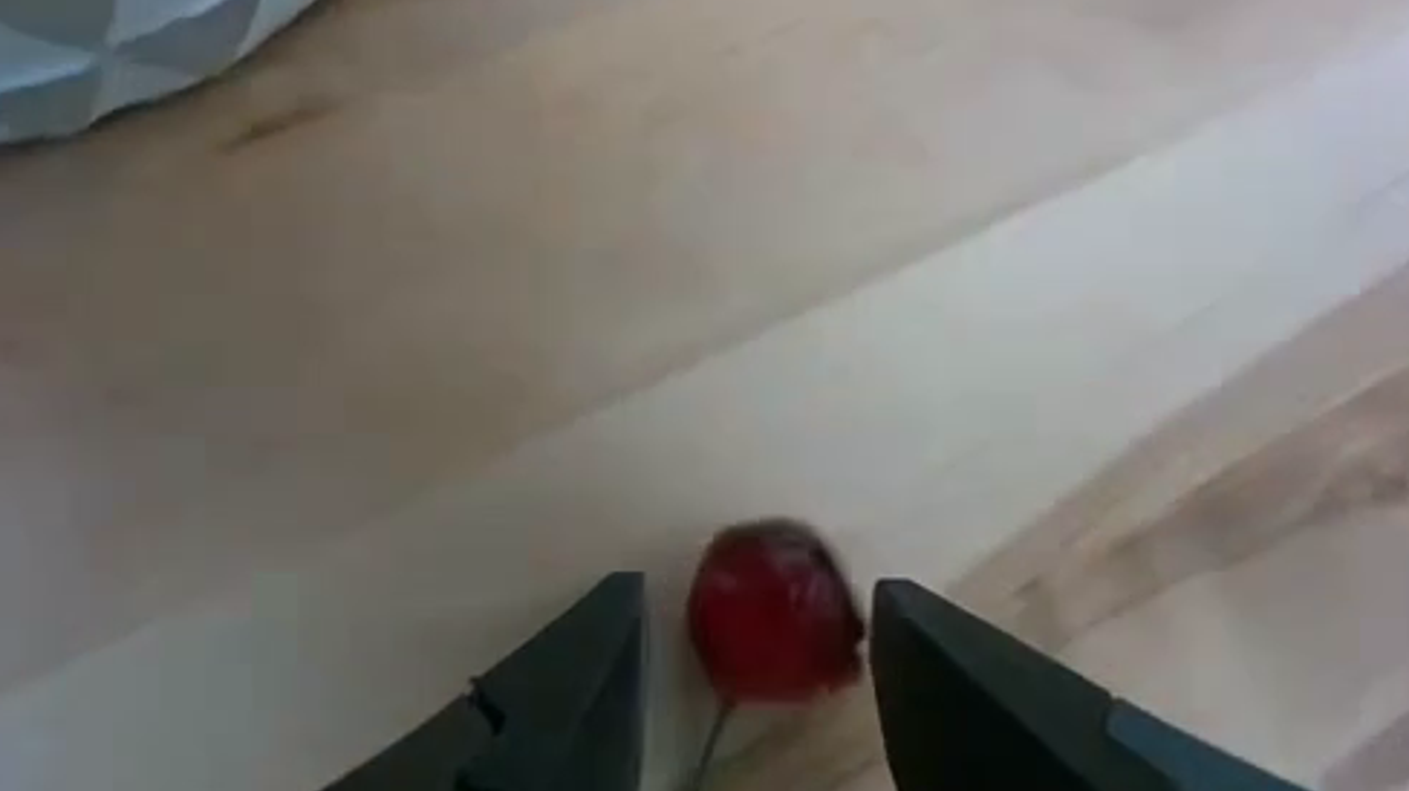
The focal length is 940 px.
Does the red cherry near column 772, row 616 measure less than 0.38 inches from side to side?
No
